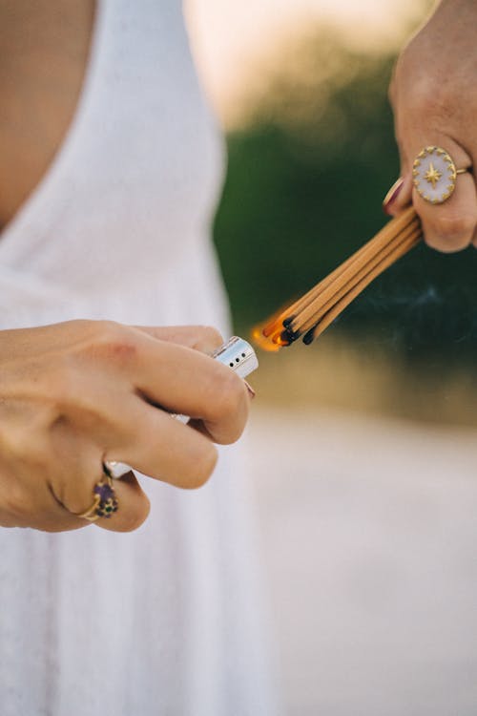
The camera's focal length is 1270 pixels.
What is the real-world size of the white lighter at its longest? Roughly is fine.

I'd put the white lighter at 7 centimeters.

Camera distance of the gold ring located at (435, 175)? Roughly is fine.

51 centimeters or so.

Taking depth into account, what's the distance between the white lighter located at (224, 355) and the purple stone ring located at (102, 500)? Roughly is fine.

I get 7 centimeters.

